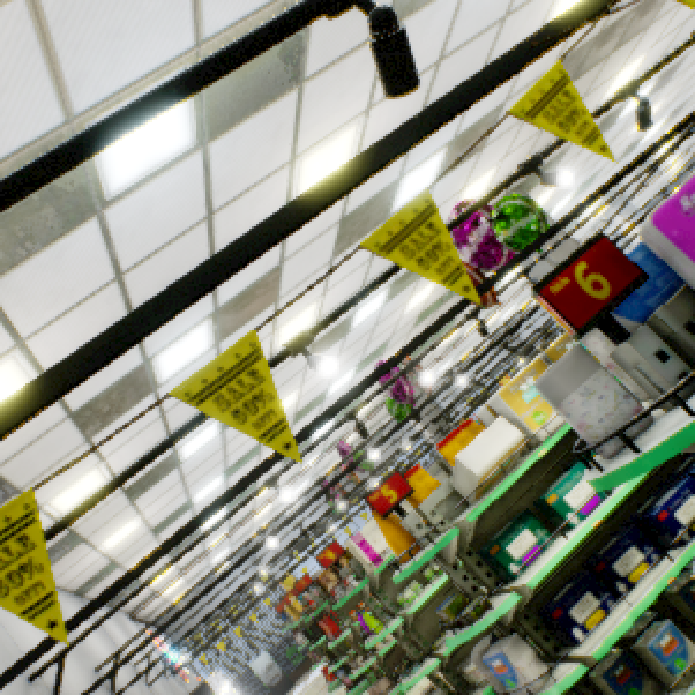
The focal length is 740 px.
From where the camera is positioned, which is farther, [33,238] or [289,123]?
[289,123]

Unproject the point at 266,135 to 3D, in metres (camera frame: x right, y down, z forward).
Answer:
(-0.63, -1.60, 5.71)

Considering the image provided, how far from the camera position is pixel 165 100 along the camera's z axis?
5.76ft

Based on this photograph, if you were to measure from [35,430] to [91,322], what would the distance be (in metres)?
1.49

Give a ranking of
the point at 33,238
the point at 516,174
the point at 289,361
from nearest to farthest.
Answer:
the point at 33,238
the point at 516,174
the point at 289,361

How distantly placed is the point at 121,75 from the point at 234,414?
3237 millimetres

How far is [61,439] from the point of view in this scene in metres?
7.26

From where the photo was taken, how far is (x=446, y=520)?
5.61 metres

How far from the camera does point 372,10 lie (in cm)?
194

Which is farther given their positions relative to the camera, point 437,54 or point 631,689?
point 437,54

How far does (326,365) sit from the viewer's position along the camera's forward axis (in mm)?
4121

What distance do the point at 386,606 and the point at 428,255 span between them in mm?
7979

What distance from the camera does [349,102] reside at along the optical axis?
20.7 ft

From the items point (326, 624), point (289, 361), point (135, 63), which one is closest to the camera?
point (135, 63)

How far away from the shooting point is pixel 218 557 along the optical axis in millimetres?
24026

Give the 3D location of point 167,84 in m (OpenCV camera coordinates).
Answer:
(-0.43, -0.62, 1.76)

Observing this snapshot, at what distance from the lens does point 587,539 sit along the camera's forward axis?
18.8ft

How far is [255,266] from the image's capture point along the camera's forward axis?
295 inches

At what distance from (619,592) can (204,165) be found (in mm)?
4307

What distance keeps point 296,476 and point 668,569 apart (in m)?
17.7

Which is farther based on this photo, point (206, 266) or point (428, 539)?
point (428, 539)

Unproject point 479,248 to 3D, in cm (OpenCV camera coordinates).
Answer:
(114, -85, 666)

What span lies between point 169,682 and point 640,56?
15.9 metres
